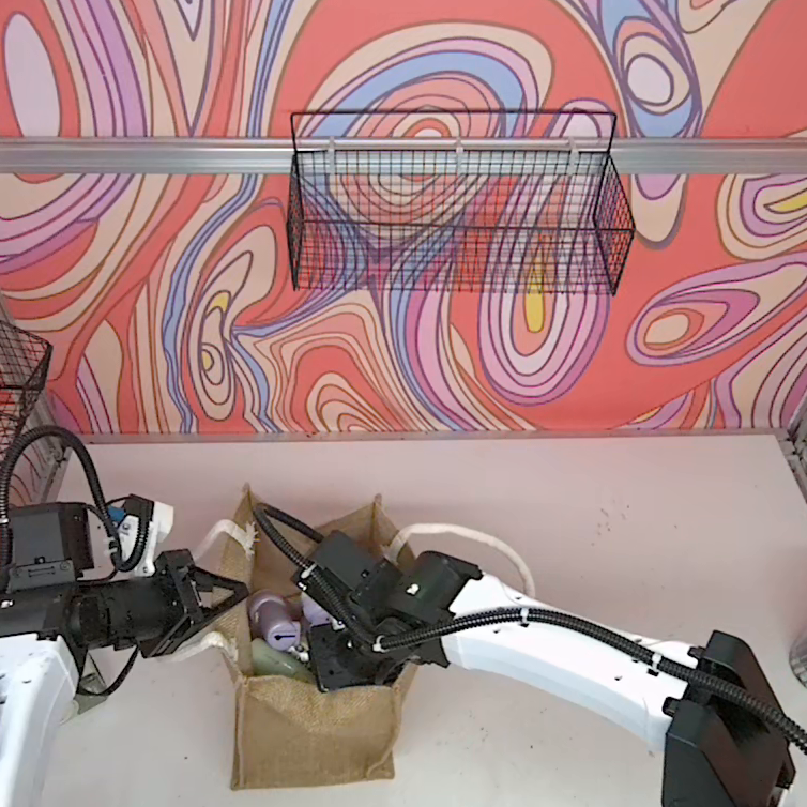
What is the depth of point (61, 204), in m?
0.97
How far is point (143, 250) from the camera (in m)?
1.02
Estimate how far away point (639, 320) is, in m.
1.12
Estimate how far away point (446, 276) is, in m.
1.07
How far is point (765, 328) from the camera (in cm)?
111.6
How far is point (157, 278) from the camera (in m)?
1.05
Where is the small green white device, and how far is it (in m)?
(79, 702), 0.922 m
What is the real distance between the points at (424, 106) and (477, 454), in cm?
52.6
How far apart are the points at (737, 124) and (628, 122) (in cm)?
12.5
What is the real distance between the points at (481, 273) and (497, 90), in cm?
23.2
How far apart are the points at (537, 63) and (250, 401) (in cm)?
61.1
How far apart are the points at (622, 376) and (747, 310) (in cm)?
18.9
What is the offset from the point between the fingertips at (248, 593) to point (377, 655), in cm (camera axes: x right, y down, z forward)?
13.2, 3.3, -16.1
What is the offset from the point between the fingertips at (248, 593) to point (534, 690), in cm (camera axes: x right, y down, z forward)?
25.1, 5.2, -20.0
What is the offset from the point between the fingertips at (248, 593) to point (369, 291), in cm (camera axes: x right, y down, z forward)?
11.1, -38.3, 28.8
